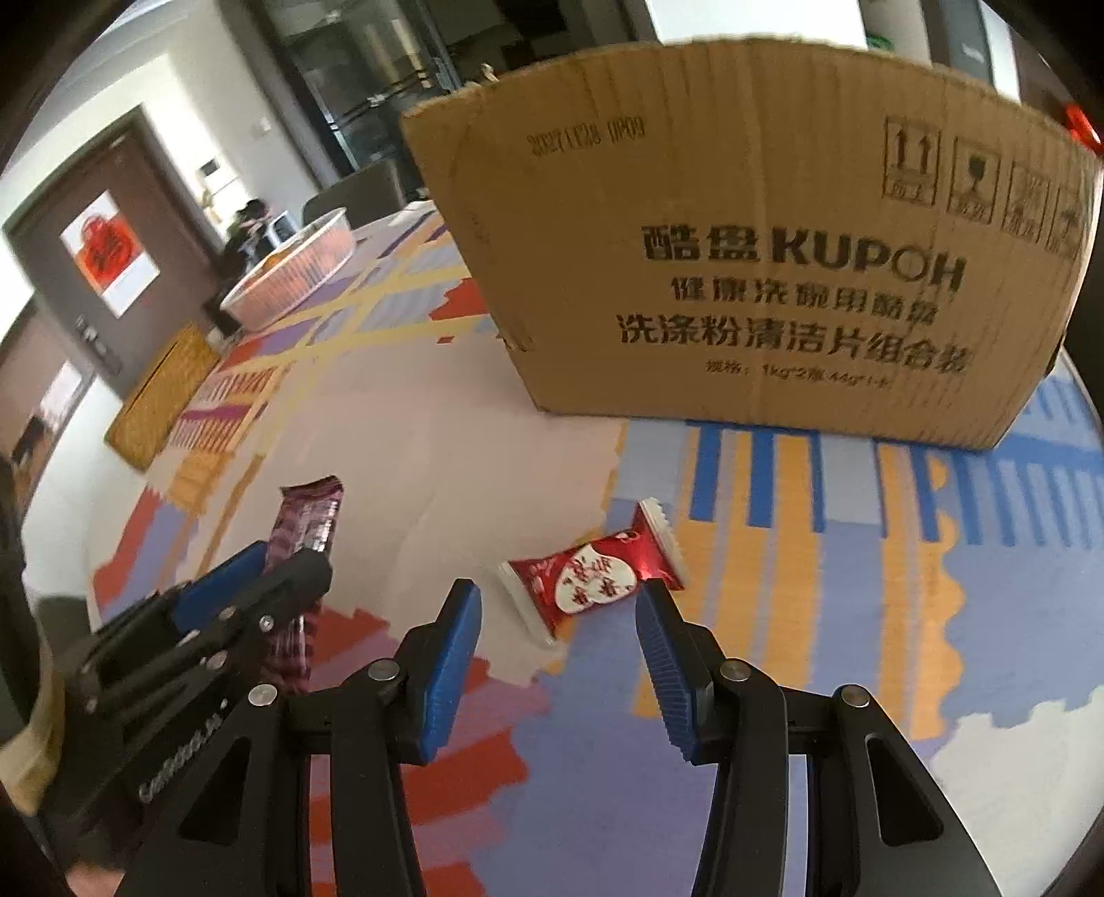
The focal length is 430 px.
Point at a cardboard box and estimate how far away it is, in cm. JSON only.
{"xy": [745, 232], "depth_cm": 9.7}
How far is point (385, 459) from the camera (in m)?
0.233
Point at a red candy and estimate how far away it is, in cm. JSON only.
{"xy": [599, 571], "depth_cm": 13.8}
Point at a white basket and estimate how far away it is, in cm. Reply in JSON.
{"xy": [262, 300], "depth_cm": 46.7}
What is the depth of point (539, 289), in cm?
14.1
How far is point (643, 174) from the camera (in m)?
0.093
